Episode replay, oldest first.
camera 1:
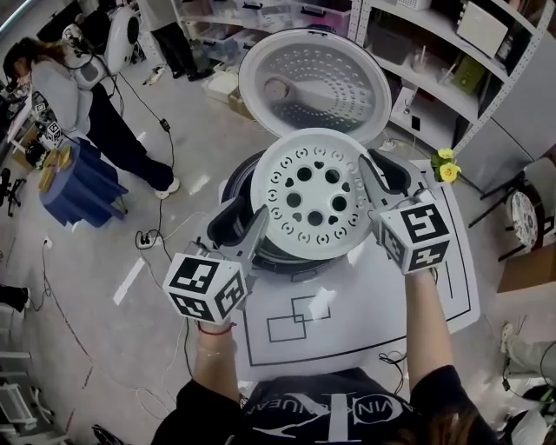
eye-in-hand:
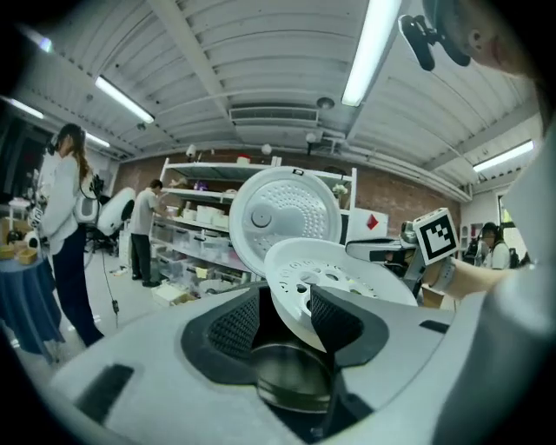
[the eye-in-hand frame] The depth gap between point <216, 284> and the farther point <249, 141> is 2.4 feet.
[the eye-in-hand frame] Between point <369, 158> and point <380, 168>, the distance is 1.2 feet.
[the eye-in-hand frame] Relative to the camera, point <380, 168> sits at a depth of 6.4 feet.
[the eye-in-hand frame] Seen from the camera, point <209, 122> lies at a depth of 6.3 feet.
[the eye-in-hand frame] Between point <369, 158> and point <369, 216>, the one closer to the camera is point <369, 216>.
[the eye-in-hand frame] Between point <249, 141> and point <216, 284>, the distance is 7.4 feet.
